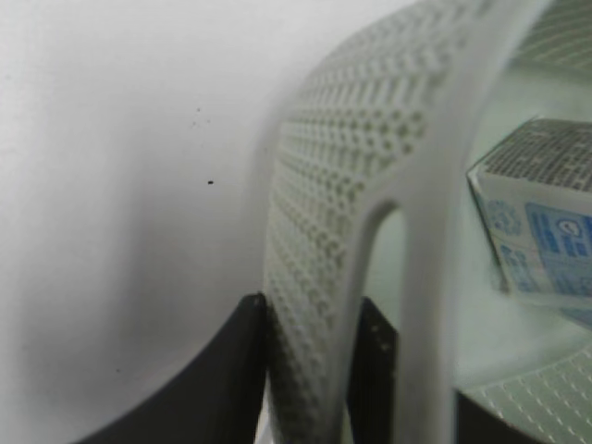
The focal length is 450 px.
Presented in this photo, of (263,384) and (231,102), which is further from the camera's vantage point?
(231,102)

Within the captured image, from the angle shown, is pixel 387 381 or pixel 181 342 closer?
pixel 387 381

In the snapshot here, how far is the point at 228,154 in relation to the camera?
18.1 centimetres

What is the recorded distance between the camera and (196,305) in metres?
0.190

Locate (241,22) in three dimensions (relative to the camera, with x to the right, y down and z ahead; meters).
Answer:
(-0.020, -0.069, 0.172)

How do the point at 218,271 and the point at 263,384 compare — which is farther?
the point at 218,271

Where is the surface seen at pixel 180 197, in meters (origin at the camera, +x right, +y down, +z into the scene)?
(-0.045, -0.004, 0.179)

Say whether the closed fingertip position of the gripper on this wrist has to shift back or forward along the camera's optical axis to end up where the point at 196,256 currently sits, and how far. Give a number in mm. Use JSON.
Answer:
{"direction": "forward", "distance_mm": 66}

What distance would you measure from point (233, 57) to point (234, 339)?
0.117m

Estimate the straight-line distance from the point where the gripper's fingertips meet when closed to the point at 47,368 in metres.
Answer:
0.111

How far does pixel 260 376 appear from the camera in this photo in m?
0.104

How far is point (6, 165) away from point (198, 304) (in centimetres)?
8.7

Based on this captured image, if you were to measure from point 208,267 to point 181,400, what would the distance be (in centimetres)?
11.8

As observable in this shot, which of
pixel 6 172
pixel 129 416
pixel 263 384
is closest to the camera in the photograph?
pixel 129 416

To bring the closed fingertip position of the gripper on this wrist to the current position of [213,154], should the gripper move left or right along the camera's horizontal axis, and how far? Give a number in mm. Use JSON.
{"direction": "left", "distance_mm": 35}

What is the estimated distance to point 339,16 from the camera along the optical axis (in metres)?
0.186

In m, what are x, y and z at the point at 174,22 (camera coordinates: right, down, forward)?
(-0.043, -0.066, 0.163)

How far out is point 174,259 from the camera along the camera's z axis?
18.2cm

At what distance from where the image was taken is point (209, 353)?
88mm

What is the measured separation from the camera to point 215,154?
0.587ft

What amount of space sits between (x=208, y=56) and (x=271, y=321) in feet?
0.357

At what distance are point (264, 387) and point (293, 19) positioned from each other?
13.6 cm

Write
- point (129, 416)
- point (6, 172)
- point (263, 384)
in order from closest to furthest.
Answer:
point (129, 416) → point (263, 384) → point (6, 172)

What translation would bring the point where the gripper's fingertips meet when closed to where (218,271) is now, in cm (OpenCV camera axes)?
(-3.5, -0.8, 7.2)

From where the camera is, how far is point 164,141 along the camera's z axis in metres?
0.170

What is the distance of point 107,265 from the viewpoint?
6.75 inches

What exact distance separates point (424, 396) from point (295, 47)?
0.144m
